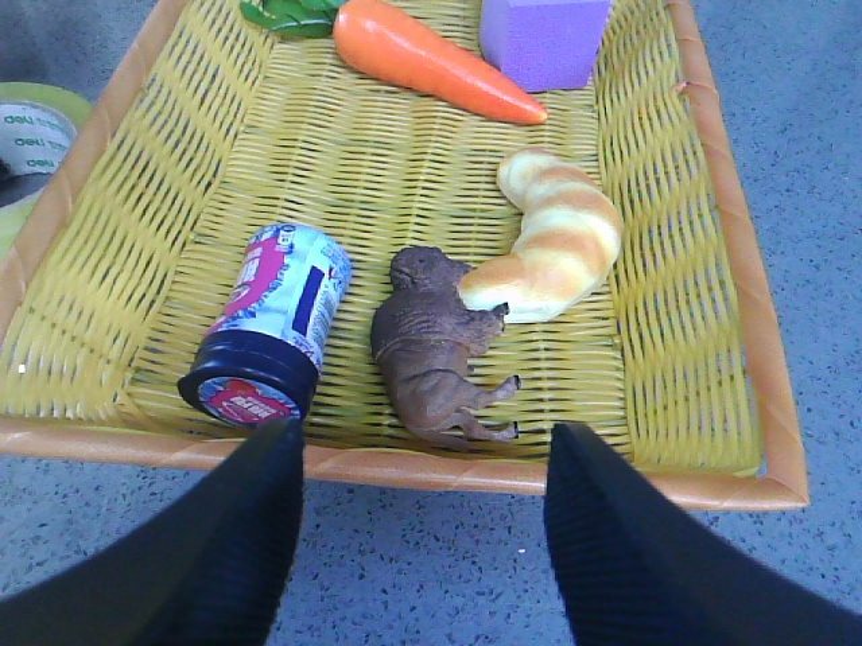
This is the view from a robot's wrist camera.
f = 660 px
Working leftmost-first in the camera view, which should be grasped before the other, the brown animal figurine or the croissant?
the brown animal figurine

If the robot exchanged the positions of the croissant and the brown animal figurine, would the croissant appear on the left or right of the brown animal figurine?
left

